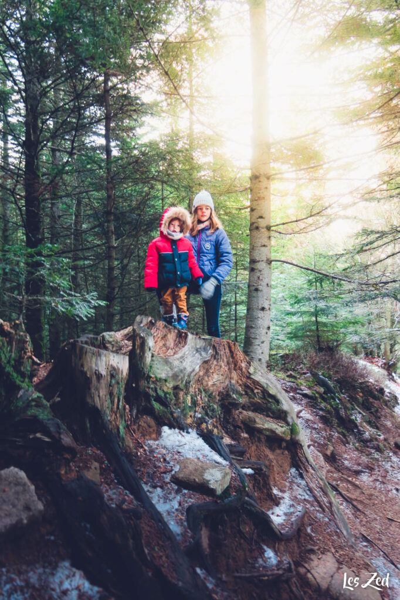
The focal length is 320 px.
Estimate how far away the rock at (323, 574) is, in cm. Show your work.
Opposite edges: (322, 554), (322, 591)
Real size ≈ 33.5 cm
Size in pixels = 591 − 554 = 37 px
Distance = focal length × real size ÷ size in pixels = 320 × 33.5 ÷ 37 = 289.7 cm
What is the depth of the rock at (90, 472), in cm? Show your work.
Opposite edges: (92, 460), (99, 485)
Real size ≈ 18.2 cm
Size in pixels = √((99 − 92)² + (485 − 460)²) = 26 px
Distance = focal length × real size ÷ size in pixels = 320 × 18.2 ÷ 26 = 224.0 cm
